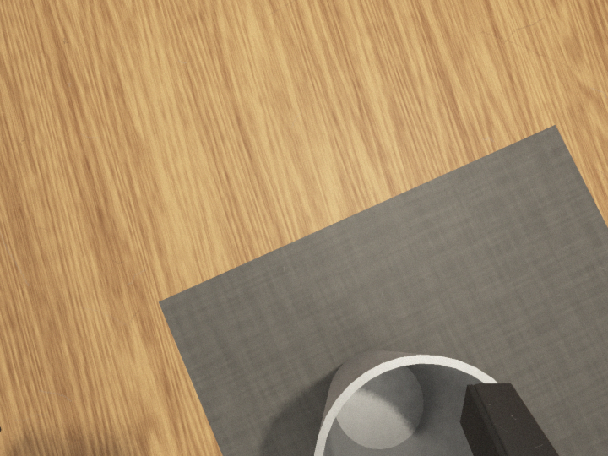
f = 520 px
Please tell me the depth of the cup at (397, 406) as seen from the camera. Answer in a sentence. -> I'd say 0.285 m.
How far off is the spot at (540, 357) from whoever took this picture? Tell me briefly. -> 0.293 m.
Depth to the spot at (505, 238), please. Tell me briefly. -> Maybe 0.300 m.
What distance is the spot at (246, 259) from the camera at? Tell me briefly. -> About 0.297 m.
